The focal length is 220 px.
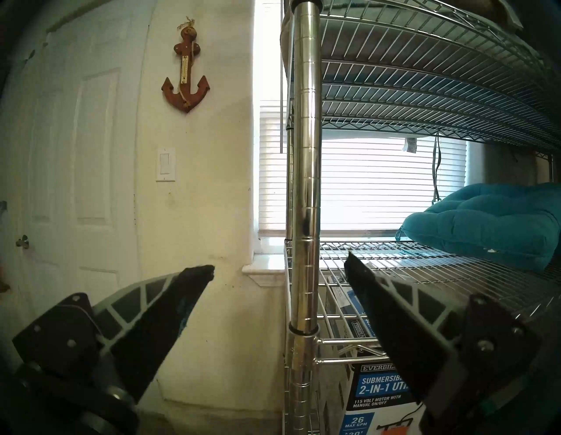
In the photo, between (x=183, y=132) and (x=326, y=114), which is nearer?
(x=326, y=114)

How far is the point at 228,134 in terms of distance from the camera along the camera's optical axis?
67.5 centimetres

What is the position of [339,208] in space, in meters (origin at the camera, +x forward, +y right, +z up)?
(0.768, 0.223, 0.019)

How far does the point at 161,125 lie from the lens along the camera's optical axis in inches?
26.58

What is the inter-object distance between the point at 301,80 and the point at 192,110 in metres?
0.621

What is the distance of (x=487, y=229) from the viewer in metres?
0.407

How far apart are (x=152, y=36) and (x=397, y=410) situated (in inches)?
47.85

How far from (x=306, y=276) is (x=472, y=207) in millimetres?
629

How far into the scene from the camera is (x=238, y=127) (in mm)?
673

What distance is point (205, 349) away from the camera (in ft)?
2.407

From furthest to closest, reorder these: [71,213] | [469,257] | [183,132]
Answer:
[71,213] → [183,132] → [469,257]

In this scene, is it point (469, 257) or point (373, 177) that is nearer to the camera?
point (469, 257)

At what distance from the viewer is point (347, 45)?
26.9cm

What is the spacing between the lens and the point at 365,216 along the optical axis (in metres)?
0.770

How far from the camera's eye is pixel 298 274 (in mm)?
179

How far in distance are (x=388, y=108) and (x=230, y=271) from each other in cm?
65.8

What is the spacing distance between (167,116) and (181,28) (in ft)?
1.118

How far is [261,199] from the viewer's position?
75.6 centimetres

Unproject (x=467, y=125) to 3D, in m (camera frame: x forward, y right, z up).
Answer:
(0.512, 0.543, 0.252)

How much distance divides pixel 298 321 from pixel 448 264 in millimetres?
431

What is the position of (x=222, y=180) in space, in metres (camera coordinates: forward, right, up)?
(0.686, -0.178, 0.106)

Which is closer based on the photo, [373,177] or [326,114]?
[326,114]

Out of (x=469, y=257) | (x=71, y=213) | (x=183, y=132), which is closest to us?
(x=469, y=257)
